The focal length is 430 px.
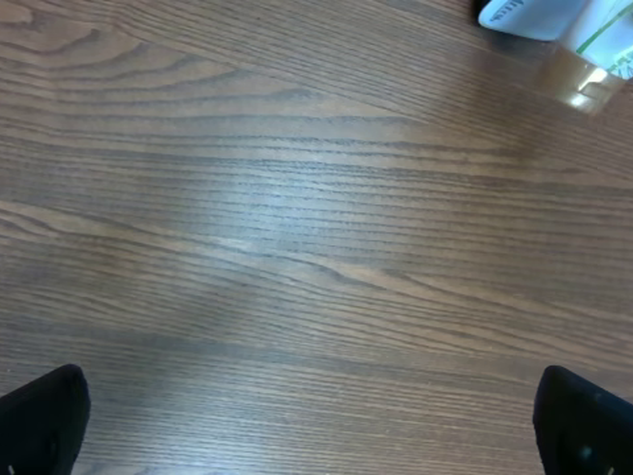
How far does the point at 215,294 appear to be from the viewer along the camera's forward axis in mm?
299

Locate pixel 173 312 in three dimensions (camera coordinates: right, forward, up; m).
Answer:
(-0.099, 0.291, -0.051)

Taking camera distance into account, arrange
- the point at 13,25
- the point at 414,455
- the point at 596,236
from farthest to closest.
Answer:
1. the point at 596,236
2. the point at 414,455
3. the point at 13,25

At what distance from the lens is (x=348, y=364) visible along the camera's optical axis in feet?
1.07

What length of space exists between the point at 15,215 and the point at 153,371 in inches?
5.28

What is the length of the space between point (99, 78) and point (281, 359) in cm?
22.9

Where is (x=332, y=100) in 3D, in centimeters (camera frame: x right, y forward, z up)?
(1.2, 32.1, 10.2)

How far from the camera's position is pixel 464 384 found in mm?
356

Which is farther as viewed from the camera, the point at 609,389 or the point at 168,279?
the point at 609,389

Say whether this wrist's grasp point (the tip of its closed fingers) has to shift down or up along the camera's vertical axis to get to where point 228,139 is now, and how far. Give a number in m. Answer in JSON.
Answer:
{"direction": "up", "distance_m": 0.103}

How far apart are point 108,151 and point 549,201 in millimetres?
354

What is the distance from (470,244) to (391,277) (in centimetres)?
7.5

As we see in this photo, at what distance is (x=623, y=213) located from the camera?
40.0 centimetres

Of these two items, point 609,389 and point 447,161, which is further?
point 609,389

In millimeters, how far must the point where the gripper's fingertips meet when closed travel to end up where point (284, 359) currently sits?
226

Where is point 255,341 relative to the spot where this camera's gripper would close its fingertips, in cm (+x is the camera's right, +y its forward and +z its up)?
(-4.1, 21.2, -4.1)

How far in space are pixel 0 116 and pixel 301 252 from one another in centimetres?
21.3

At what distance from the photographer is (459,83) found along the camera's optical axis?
350 millimetres

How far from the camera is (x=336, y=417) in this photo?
12.81 inches

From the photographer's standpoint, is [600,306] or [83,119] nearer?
[83,119]

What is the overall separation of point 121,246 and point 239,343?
0.10m

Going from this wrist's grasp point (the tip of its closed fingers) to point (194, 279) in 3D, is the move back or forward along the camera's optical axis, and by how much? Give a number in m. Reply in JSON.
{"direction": "forward", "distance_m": 0.200}

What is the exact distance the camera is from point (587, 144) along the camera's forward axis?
38.7cm

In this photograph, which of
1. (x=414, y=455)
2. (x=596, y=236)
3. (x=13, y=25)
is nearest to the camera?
(x=13, y=25)

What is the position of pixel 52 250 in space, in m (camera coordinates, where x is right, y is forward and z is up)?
(-0.171, 0.269, -0.008)

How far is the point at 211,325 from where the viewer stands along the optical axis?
29.8cm

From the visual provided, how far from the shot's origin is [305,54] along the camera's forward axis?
31.4cm
